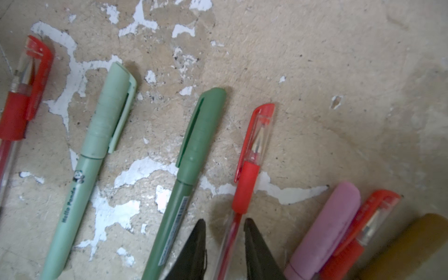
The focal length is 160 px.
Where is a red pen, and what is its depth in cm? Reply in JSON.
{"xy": [259, 129], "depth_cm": 9.9}
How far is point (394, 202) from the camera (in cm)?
9.3
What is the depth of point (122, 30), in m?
0.110
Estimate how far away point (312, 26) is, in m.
0.106
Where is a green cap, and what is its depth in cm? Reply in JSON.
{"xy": [204, 120], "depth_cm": 9.4}
